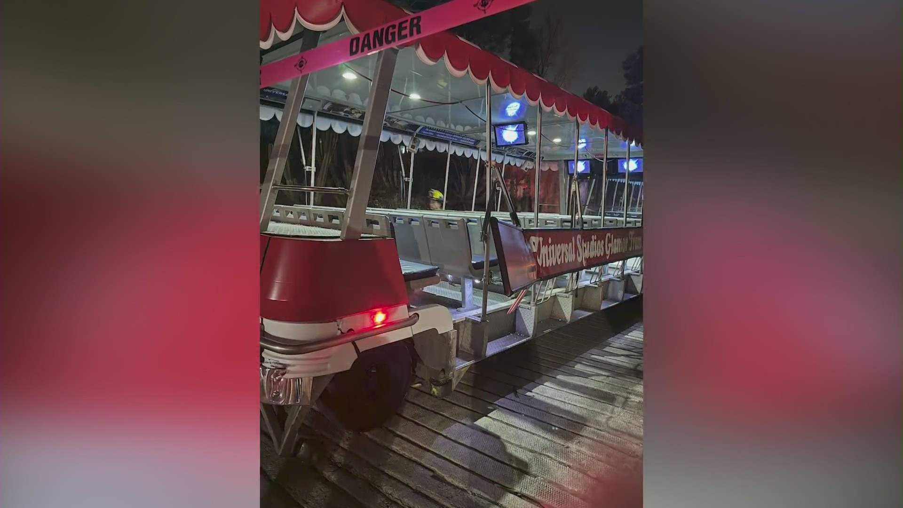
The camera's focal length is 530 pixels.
<question>Report the longest visible dimension of the vertical metal pole at column 487, row 204. (in metres) A rough figure will do.</question>
<answer>1.9 metres</answer>
<question>I'm curious how long the wheel at column 370, row 387 is. (in metres) A rough figure will do.</question>
<answer>0.7 metres</answer>
<question>Using depth, how far is the wheel at column 370, row 387 from the vertical metal pole at column 487, row 204, in metres? A rough figure will do.</question>
<answer>1.6 metres</answer>
